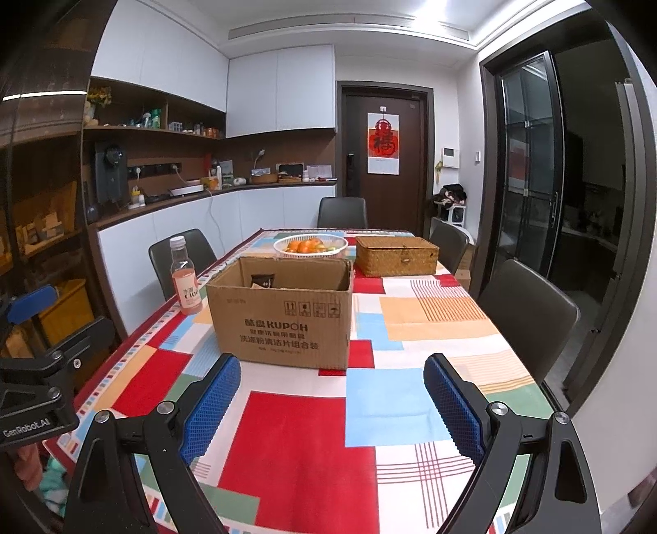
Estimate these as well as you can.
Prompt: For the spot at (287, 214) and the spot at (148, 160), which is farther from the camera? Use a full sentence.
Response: In this photo, of the spot at (287, 214) and the spot at (148, 160), the more distant one is the spot at (287, 214).

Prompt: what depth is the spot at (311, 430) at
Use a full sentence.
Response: Measured from the camera, the spot at (311, 430) is 30.2 centimeters away.

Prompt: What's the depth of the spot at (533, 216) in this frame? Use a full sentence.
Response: In this image, the depth of the spot at (533, 216) is roughly 124.4 centimeters.

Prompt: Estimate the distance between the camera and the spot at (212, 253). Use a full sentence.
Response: The z-distance from the camera to the spot at (212, 253) is 117.7 centimeters.

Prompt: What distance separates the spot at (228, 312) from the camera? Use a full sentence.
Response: Looking through the camera, the spot at (228, 312) is about 38.1 centimeters away.

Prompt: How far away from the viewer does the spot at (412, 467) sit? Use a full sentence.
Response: The camera is separated from the spot at (412, 467) by 24.1 centimeters.

